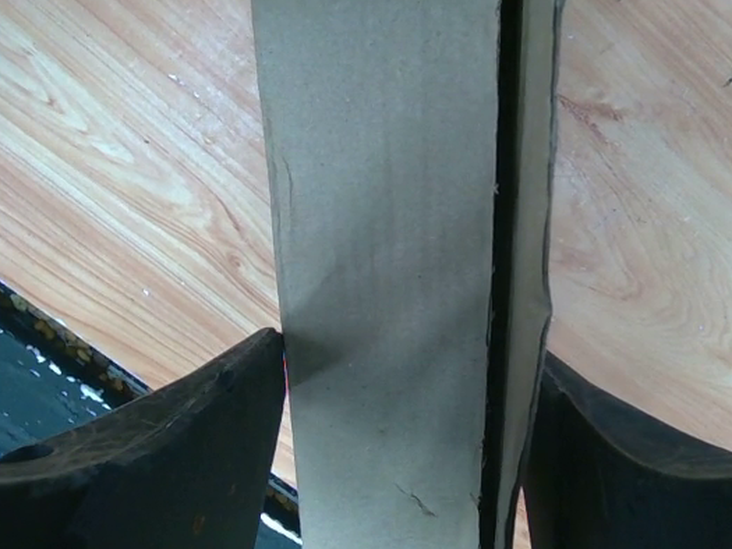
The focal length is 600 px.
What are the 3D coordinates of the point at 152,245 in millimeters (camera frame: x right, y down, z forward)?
(-83, -11, 244)

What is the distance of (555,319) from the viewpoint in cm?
22.7

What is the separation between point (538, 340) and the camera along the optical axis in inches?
4.99

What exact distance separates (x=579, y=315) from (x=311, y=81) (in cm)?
15.2

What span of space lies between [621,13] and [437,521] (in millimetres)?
165

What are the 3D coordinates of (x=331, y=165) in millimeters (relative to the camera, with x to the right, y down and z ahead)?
(-7, -22, 121)

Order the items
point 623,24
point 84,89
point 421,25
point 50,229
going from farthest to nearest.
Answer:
1. point 50,229
2. point 84,89
3. point 623,24
4. point 421,25

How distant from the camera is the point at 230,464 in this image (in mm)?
109

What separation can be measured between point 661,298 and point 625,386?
39mm

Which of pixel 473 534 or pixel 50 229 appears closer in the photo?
pixel 473 534

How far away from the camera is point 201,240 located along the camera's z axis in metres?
0.239

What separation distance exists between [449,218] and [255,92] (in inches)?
4.91

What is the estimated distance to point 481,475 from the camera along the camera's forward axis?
0.446 ft

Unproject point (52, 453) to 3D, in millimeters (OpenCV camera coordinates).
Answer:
(-40, 23, 79)

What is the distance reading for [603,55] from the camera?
0.192 meters

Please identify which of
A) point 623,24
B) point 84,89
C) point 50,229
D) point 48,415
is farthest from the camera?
point 48,415

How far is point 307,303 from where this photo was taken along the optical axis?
133mm

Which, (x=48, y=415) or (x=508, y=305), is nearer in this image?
(x=508, y=305)

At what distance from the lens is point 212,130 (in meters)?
0.223

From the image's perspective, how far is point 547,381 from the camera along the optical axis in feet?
0.352

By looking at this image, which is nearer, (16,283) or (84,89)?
(84,89)

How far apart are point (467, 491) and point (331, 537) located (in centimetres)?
4.1

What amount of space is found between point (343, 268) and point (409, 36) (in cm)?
4.8
